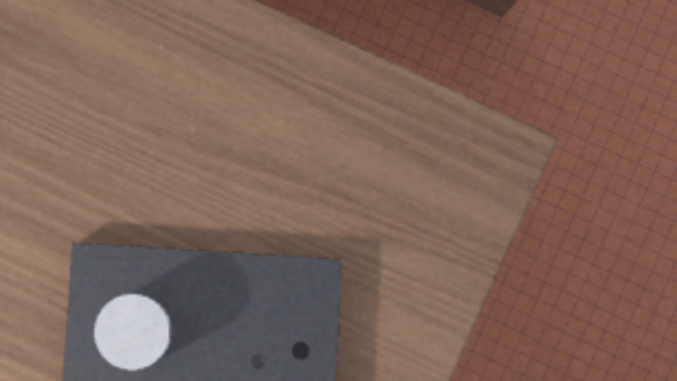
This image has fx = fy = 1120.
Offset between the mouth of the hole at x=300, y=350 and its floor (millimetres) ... 12
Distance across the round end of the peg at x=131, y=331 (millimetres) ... 45
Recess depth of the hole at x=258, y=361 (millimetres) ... 4
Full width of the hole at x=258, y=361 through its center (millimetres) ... 10
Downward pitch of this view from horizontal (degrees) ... 82
